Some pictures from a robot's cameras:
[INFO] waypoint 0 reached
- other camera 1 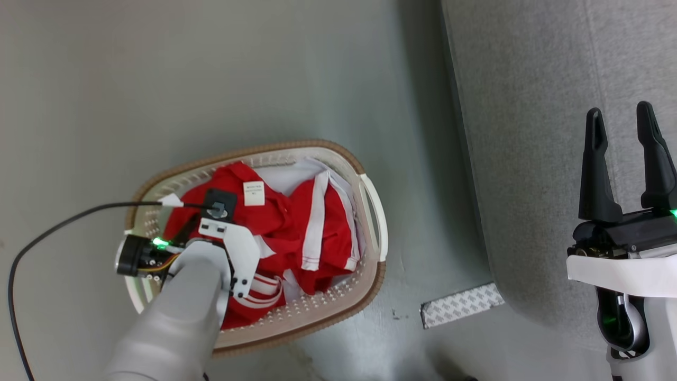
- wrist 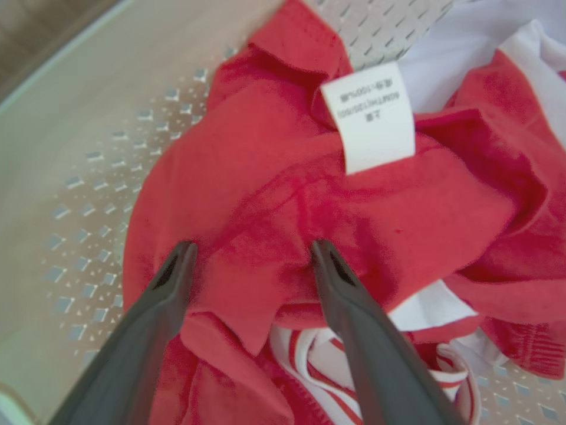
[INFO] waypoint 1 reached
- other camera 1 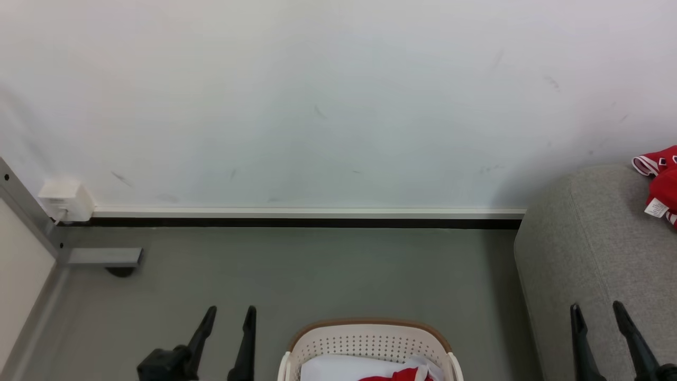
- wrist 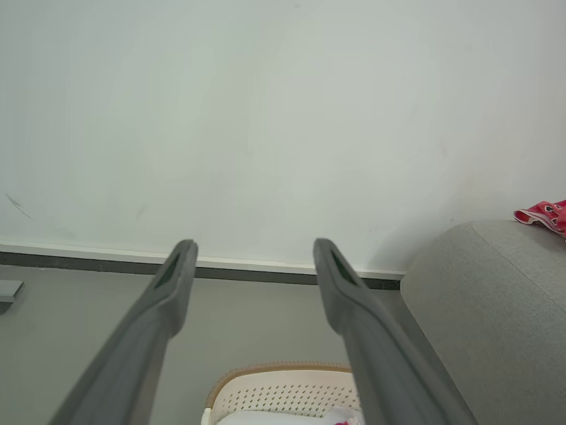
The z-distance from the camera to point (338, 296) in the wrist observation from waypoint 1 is 8.3cm.
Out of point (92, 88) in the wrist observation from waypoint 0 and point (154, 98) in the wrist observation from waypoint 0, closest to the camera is point (92, 88) in the wrist observation from waypoint 0.
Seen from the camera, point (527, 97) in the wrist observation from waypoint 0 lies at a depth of 12.5cm.
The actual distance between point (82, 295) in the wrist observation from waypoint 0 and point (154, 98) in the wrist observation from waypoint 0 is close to 9.4cm.
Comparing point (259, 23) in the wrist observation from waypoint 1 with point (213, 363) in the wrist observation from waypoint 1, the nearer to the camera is point (259, 23) in the wrist observation from waypoint 1.
